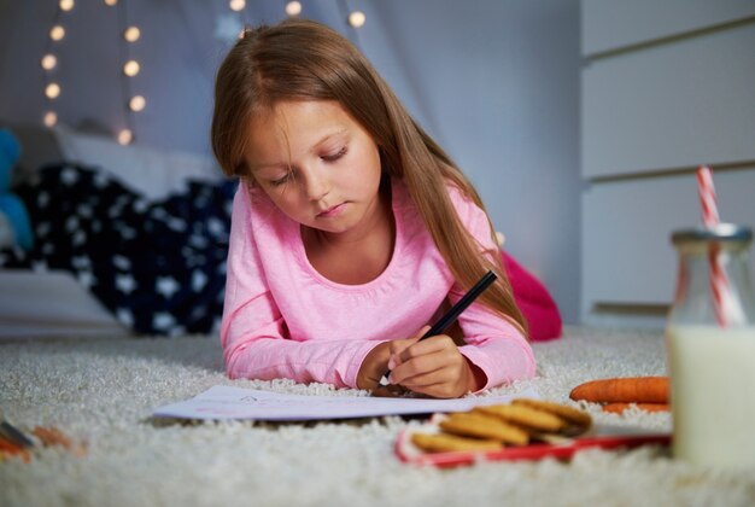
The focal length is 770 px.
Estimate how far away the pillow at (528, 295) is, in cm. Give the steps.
Edge pixels: (505, 251), (539, 342)
Physical span ≈ 19.4 cm
Span in the image = sqrt((539 - 505)^2 + (342 - 251)^2) = 97 px
Depth = focal length * physical span / span in the image = 770 * 19.4 / 97 = 154.0 cm
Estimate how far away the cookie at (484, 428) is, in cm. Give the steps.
Edge pixels: (441, 419), (529, 436)
Physical span ≈ 6.1 cm
Span in the image = sqrt((529 - 441)^2 + (436 - 419)^2) = 90 px
Depth = focal length * physical span / span in the image = 770 * 6.1 / 90 = 52.2 cm
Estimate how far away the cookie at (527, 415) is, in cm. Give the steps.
Edge pixels: (479, 406), (563, 429)
Physical span ≈ 6.0 cm
Span in the image = sqrt((563 - 479)^2 + (429 - 406)^2) = 87 px
Depth = focal length * physical span / span in the image = 770 * 6.0 / 87 = 53.1 cm
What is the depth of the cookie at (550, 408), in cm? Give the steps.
Edge pixels: (514, 399), (591, 426)
Physical span ≈ 5.9 cm
Span in the image = sqrt((591 - 514)^2 + (426 - 399)^2) = 82 px
Depth = focal length * physical span / span in the image = 770 * 5.9 / 82 = 55.4 cm
